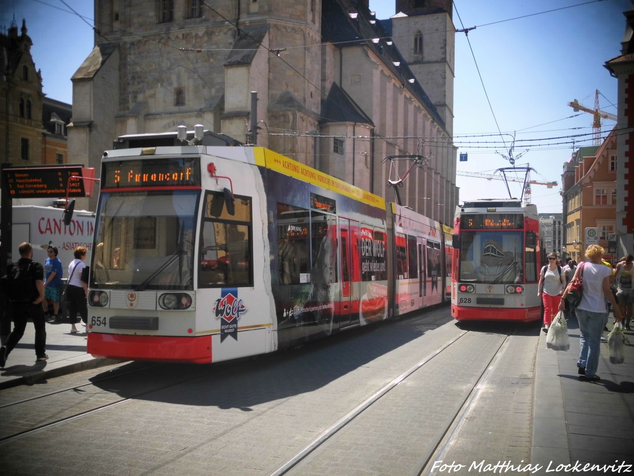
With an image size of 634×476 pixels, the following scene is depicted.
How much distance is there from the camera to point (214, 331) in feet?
27.5

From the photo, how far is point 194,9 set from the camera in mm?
40219

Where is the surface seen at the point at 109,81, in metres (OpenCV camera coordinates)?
(-12.74, -9.57, 40.25)

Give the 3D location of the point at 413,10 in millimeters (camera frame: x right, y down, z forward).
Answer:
(10910, -25735, 74312)

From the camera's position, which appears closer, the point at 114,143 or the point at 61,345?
the point at 114,143

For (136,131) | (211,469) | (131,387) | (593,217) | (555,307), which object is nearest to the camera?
(211,469)

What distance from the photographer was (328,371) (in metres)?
9.66

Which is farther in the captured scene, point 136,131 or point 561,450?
point 136,131

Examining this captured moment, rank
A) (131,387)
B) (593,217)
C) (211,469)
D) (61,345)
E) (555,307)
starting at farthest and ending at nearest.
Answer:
(593,217), (555,307), (61,345), (131,387), (211,469)

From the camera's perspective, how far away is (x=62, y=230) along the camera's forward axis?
1927cm

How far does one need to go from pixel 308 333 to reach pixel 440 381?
284 centimetres

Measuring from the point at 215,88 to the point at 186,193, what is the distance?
106 ft

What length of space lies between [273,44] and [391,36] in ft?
132

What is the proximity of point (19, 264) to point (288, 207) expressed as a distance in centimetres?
404

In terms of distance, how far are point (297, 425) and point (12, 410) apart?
9.77 ft

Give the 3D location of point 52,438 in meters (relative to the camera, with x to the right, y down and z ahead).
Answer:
(-2.31, 1.74, 5.71)

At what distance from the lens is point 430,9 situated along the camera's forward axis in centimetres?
7319

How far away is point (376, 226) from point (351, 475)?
438 inches

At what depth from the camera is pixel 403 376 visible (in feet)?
30.0

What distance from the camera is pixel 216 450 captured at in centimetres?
548

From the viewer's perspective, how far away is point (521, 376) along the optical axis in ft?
31.0

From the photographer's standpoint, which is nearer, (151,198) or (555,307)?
(151,198)

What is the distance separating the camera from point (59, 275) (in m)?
16.0
